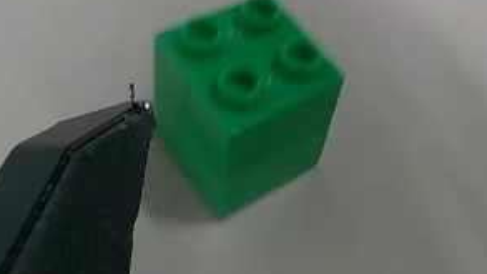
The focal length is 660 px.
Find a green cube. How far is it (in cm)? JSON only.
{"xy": [246, 98], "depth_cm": 13.2}
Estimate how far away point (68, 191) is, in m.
0.070
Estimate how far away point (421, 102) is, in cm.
18.8
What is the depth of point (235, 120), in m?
0.131
